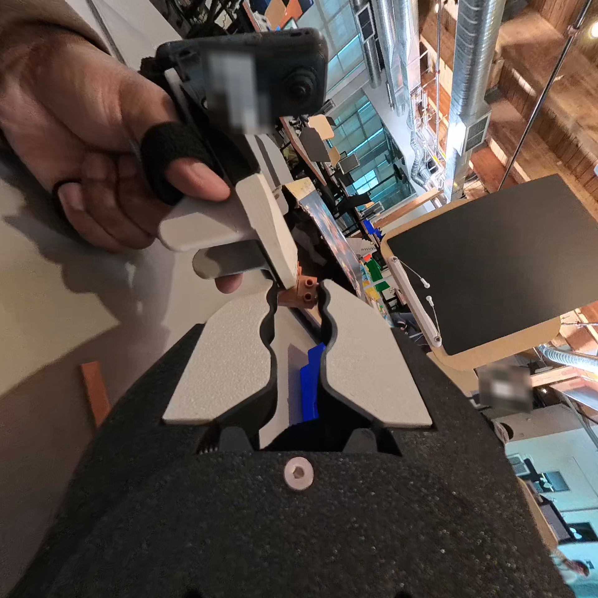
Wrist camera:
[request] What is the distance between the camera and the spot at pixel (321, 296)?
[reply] 4.9 inches.
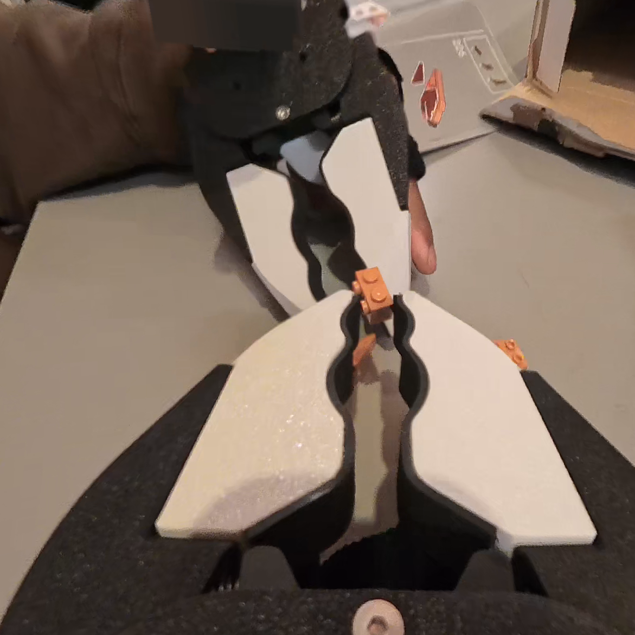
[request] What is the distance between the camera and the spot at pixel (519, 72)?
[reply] 13.7 inches.
